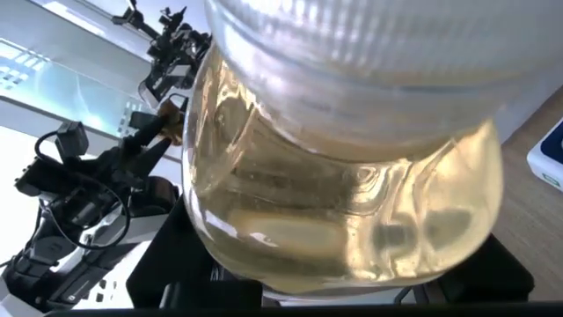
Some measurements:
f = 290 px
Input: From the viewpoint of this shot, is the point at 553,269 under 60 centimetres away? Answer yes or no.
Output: yes
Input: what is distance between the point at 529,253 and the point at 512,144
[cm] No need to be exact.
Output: 12 centimetres
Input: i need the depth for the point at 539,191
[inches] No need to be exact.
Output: 13 inches
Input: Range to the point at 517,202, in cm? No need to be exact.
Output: 34 centimetres
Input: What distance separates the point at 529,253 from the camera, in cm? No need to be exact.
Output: 31 centimetres
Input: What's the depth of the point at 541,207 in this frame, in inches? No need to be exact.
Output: 13 inches
